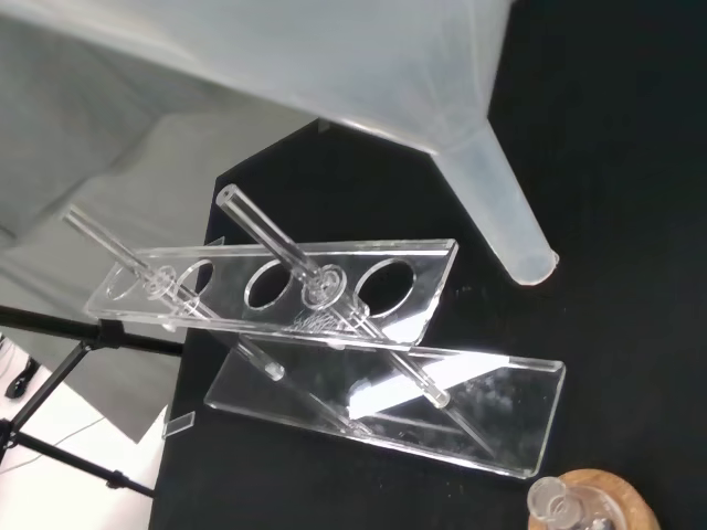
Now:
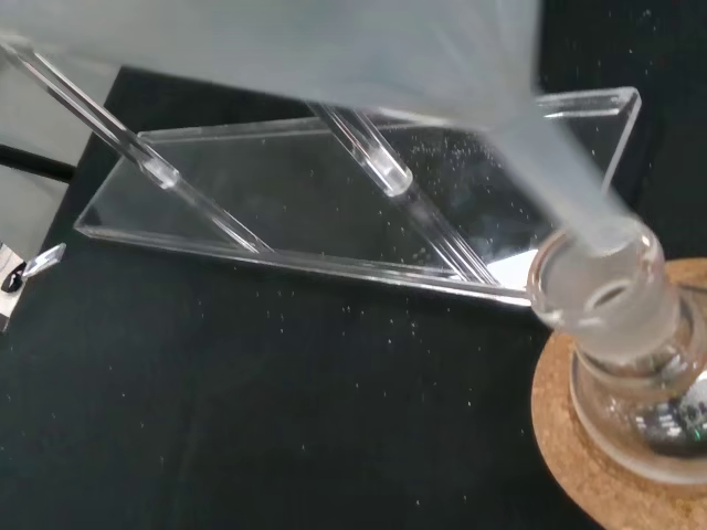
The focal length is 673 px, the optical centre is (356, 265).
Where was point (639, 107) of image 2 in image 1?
[565, 372]
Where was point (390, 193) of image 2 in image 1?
[437, 406]
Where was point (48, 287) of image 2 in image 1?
[187, 444]
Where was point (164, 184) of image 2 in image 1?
[274, 378]
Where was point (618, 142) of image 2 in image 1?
[557, 392]
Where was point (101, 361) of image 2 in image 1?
[251, 503]
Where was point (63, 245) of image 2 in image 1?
[193, 413]
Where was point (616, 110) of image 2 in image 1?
[553, 370]
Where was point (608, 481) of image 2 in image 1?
out of view
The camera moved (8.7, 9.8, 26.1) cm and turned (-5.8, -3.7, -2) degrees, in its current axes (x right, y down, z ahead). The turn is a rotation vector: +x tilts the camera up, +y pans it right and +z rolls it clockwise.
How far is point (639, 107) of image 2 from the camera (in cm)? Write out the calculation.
In image 1: (565, 372)
Lens distortion: small
Without the rotation = (565, 372) rotated by (5.8, 3.7, 2) degrees = (608, 313)
Disparity in y = 313 - 107 = 206 px
Pixels from centre = 313 - 265 = 48 px
Depth = (focal length · move down - pixels from centre · move ahead) / disparity = (673 · 9.8 - 48 · 26.1) / 206 = (6595.4 - 1252.8) / 206 = 5342.6 / 206 = 25.9 cm
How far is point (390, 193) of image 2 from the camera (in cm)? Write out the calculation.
In image 1: (437, 406)
Lens distortion: small
Without the rotation = (437, 406) rotated by (5.8, 3.7, 2) degrees = (476, 341)
Disparity in y = 341 - 193 = 148 px
Pixels from centre = 341 - 265 = 76 px
Depth = (focal length · move down - pixels from centre · move ahead) / disparity = (673 · 9.8 - 76 · 26.1) / 148 = (6595.4 - 1983.6) / 148 = 4611.8 / 148 = 31.2 cm
